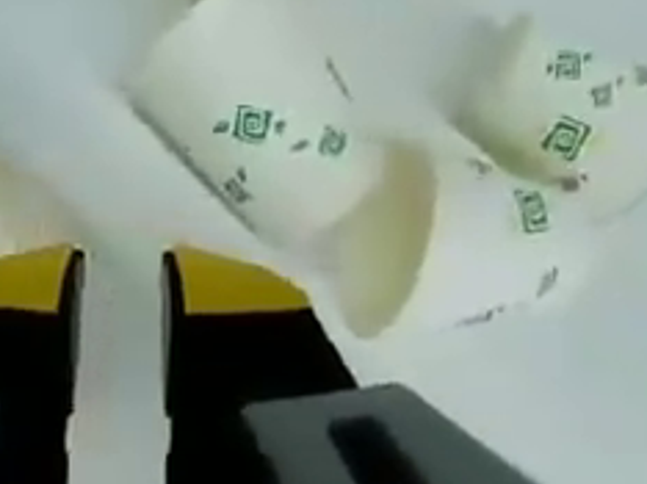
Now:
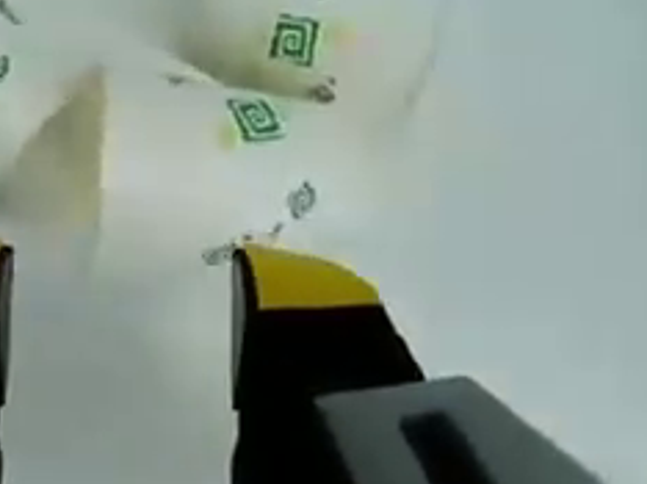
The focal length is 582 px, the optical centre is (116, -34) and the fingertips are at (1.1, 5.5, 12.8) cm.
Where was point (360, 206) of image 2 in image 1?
[582, 291]
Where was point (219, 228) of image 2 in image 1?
[483, 301]
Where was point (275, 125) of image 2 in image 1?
[544, 217]
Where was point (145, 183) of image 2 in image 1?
[449, 265]
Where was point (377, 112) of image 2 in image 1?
[611, 209]
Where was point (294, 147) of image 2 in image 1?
[554, 238]
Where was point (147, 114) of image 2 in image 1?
[463, 203]
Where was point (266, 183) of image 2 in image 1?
[529, 267]
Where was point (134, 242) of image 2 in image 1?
[422, 311]
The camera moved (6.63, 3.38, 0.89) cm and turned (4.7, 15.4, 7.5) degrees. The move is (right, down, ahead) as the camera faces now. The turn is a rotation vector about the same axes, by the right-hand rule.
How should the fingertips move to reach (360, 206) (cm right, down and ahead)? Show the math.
Match in image 1: (582, 291)
Lens distortion: too large to triangulate
Depth ≈ 16.7 cm
Right of the camera ≈ 8.0 cm
Down from the camera ≈ 7.8 cm
From the fingertips = (right, down, depth) − fingertips = (8.0, 7.8, 16.7) − (1.1, 5.5, 12.8) = (6.9, 2.3, 3.9) cm
Between the fingers? no
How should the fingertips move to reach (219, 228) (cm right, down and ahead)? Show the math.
Match in image 1: (483, 301)
Lens distortion: too large to triangulate
Depth ≈ 14.8 cm
Right of the camera ≈ 2.9 cm
Down from the camera ≈ 7.2 cm
From the fingertips = (right, down, depth) − fingertips = (2.9, 7.2, 14.8) − (1.1, 5.5, 12.8) = (1.8, 1.7, 2.0) cm
Between the fingers? no
